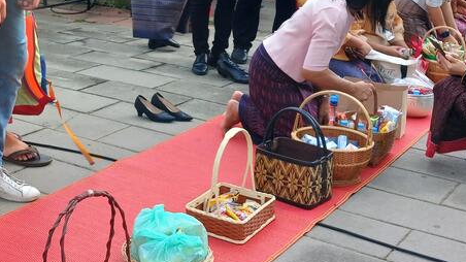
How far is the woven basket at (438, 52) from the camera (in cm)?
505.1
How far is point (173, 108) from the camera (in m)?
4.336
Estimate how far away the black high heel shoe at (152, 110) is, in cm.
429.7
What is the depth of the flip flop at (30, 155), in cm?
353.9
